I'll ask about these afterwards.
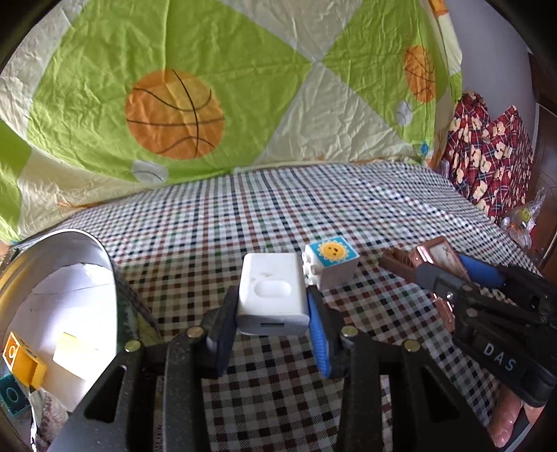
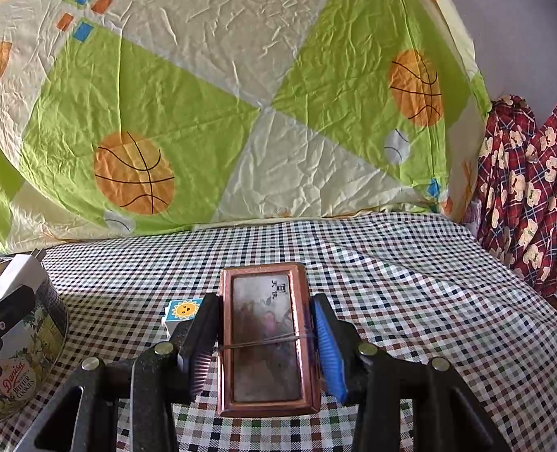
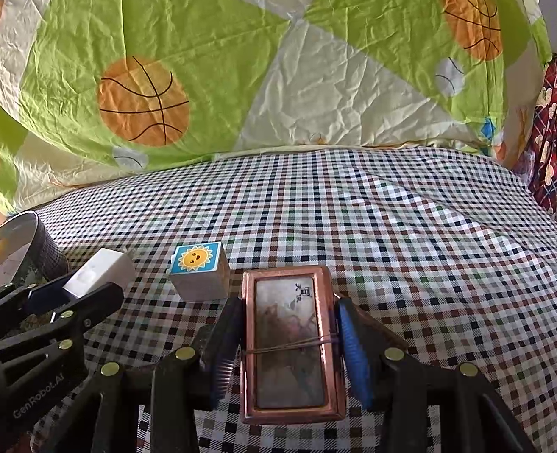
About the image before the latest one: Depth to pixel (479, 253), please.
about 12.7in
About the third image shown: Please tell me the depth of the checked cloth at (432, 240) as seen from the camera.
about 8.4in
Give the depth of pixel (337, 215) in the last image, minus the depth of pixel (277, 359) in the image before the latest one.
6.6in
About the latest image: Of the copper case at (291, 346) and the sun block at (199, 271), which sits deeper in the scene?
the sun block
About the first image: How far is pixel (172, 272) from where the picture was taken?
about 7.7in
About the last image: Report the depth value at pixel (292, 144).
about 15.6in
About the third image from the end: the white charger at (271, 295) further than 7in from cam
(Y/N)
N
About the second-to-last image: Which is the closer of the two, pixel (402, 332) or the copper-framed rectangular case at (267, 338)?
the copper-framed rectangular case at (267, 338)
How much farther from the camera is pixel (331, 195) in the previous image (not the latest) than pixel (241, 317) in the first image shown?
14.0in
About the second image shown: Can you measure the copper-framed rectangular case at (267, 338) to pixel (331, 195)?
about 15.1in
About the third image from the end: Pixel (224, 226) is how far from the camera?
about 10.1in
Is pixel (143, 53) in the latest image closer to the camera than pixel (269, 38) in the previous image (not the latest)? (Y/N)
Y
